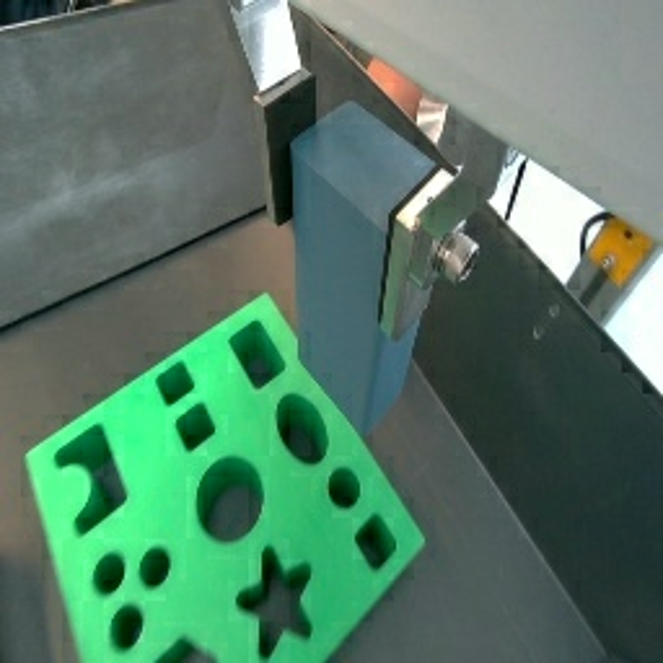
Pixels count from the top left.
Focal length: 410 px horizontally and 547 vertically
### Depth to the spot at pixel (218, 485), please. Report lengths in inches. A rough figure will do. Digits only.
14

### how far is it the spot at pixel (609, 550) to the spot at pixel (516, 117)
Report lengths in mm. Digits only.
352

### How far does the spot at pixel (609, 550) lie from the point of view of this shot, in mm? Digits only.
317

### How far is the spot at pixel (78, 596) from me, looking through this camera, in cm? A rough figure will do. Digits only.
28

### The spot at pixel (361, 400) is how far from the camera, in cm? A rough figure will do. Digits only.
19

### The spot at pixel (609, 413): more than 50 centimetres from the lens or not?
no

